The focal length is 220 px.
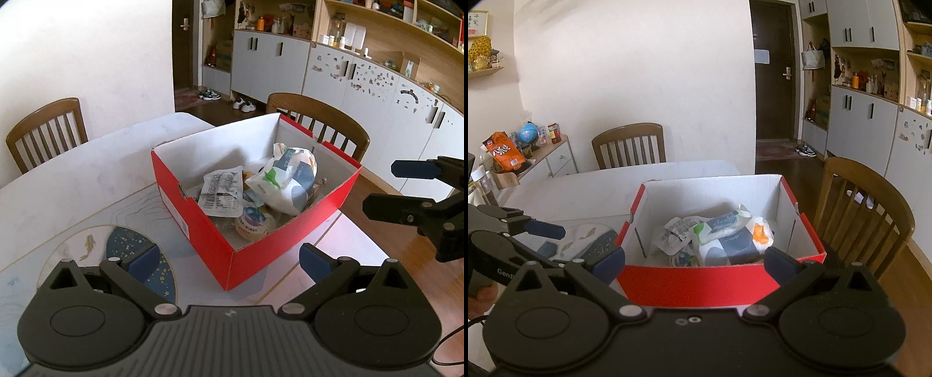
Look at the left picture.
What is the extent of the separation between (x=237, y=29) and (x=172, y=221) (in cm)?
255.6

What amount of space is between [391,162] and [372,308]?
1.932 meters

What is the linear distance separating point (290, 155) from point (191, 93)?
9.721ft

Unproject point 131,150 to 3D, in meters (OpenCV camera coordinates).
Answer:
(-0.242, -0.102, 0.490)

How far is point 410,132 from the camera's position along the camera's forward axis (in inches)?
46.80

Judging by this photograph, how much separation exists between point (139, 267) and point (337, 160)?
36.2 centimetres

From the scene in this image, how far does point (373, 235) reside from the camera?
4.046 ft

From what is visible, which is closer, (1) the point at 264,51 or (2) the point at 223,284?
(2) the point at 223,284

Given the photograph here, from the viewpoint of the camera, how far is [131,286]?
0.222 ft

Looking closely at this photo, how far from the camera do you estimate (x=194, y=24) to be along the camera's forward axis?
7.650ft

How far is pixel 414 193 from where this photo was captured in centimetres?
134.2

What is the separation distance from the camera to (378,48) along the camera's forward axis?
1240 millimetres

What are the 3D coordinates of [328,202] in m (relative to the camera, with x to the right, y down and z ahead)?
(0.141, 0.014, 0.288)

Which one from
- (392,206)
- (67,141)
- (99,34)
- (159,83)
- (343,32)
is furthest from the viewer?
(343,32)

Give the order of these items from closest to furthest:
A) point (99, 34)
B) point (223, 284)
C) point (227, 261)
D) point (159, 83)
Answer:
point (227, 261) < point (223, 284) < point (99, 34) < point (159, 83)

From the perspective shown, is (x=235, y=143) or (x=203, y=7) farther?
(x=203, y=7)

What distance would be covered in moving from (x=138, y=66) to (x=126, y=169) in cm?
91.7

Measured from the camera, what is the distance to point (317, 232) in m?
0.355

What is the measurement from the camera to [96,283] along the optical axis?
7.5 cm

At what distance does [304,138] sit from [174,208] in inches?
10.88

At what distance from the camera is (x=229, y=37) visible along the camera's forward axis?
7.193 ft

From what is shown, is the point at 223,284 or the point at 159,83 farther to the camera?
the point at 159,83

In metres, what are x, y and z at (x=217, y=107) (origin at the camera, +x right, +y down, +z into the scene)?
(-0.158, -1.058, 2.555)
